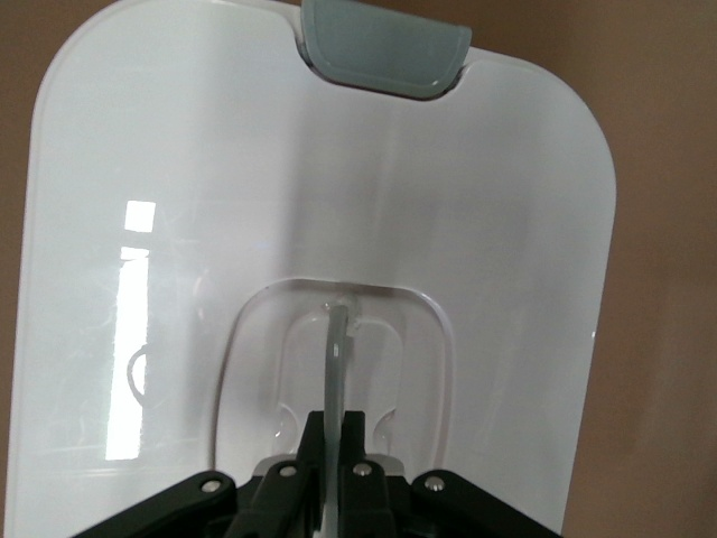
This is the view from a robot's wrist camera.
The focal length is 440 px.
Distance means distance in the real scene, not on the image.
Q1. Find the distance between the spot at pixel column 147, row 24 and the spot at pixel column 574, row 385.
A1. My estimate is 24.4 cm.

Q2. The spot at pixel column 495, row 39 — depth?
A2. About 33.0 cm from the camera.

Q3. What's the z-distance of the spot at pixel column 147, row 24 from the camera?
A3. 16.1 cm from the camera.

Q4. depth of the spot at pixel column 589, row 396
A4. It's roughly 38.5 cm from the lens.

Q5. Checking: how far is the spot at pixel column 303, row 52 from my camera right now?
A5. The depth is 17.6 cm.

